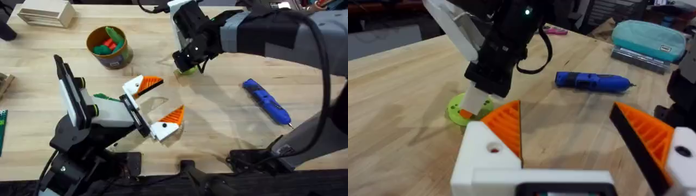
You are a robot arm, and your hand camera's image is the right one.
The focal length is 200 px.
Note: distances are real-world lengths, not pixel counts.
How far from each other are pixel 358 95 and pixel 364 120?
0.271 ft

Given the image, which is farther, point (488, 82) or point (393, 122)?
point (393, 122)

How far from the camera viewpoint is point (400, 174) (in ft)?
0.944

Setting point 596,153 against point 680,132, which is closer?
point 680,132

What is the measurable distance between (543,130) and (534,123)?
0.024 m

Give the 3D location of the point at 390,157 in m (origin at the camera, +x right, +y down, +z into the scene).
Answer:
(-0.202, 0.089, 0.307)

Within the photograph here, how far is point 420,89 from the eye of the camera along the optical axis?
45.0 cm

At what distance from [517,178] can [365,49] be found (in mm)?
1607

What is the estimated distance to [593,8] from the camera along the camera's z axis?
168.1 cm

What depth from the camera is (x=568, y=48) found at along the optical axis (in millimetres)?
765

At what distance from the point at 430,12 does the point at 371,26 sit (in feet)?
4.670

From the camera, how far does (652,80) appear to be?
643mm

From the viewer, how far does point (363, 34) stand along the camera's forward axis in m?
1.257

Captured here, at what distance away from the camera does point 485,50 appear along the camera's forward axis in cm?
26.8

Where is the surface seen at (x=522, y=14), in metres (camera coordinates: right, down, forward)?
(0.002, -0.103, 0.239)

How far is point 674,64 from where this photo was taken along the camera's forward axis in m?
0.781

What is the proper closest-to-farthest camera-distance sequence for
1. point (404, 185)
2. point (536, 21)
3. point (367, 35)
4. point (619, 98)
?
point (536, 21) → point (404, 185) → point (619, 98) → point (367, 35)

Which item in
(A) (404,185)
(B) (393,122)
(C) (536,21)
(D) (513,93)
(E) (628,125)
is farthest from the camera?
(D) (513,93)

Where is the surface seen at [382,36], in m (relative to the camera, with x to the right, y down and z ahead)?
(-0.929, -0.430, 1.338)

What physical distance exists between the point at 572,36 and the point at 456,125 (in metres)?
0.701

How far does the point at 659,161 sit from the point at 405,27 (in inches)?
66.92

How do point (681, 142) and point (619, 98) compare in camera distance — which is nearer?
point (681, 142)

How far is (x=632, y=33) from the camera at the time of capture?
2.356ft
